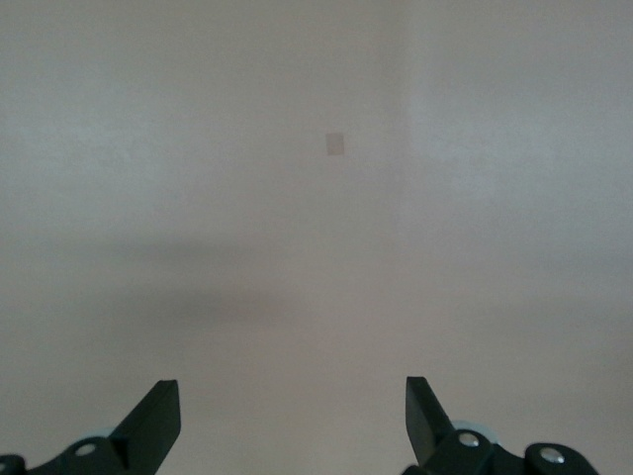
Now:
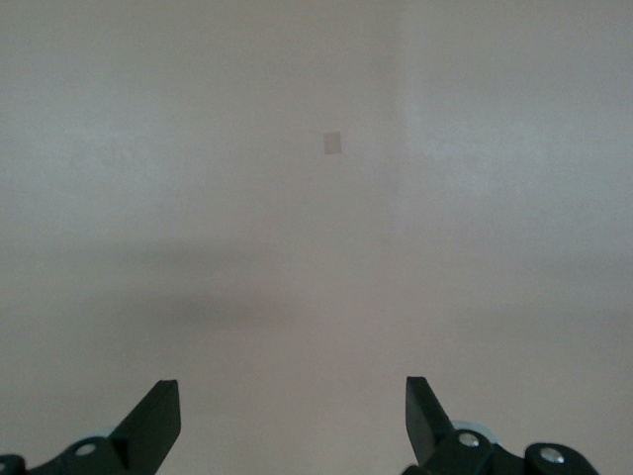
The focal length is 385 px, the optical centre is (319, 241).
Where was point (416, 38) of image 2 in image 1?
[422, 36]
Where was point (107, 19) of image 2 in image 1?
[104, 15]
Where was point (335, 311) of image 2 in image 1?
[337, 315]
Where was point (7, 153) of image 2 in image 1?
[2, 153]
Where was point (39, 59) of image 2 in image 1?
[34, 56]
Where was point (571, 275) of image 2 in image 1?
[578, 280]
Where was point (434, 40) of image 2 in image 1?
[440, 38]
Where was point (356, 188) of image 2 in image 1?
[359, 190]
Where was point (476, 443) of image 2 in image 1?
on the gripper
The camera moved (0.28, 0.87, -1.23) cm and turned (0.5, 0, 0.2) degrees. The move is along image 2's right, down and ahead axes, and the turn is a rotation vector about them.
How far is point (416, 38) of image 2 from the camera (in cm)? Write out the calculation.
In image 1: (422, 36)
Lens distortion: small
With the camera's turn undone = (422, 36) rotated by (-0.5, 0, -0.2) degrees = (421, 40)
Shift in x = 421 - 416 = 5 px, too small to triangulate
Depth ≈ 52.5 cm
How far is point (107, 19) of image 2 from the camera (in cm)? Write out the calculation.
In image 1: (104, 15)
Lens distortion: small
With the camera's turn undone = (104, 15) rotated by (-0.5, 0, -0.2) degrees = (104, 20)
Shift in x = 104 - 107 = -3 px, too small to triangulate
Depth ≈ 53.3 cm
